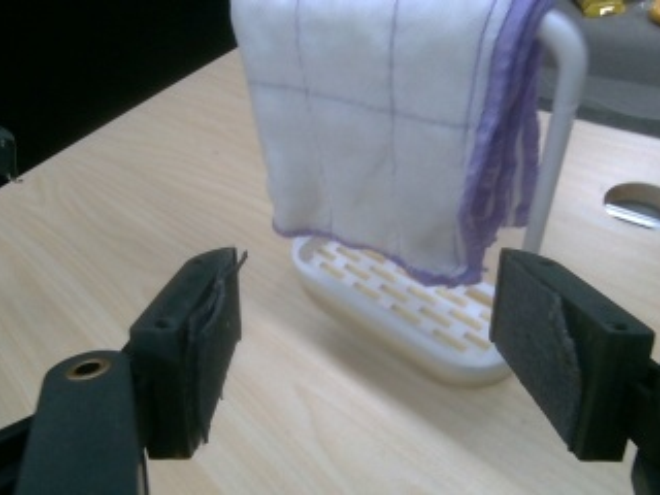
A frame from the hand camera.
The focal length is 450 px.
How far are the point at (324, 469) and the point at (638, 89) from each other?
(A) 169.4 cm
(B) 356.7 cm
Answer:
(A) 169.4 cm
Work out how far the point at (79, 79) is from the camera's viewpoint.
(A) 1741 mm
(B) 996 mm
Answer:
(B) 996 mm
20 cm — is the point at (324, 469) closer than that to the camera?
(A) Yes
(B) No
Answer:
(B) No
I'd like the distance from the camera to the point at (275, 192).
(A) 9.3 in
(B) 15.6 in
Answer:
(A) 9.3 in
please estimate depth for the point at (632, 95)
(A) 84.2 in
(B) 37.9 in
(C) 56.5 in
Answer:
(C) 56.5 in
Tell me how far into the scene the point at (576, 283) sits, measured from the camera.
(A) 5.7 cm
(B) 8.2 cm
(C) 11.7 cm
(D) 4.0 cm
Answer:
(B) 8.2 cm
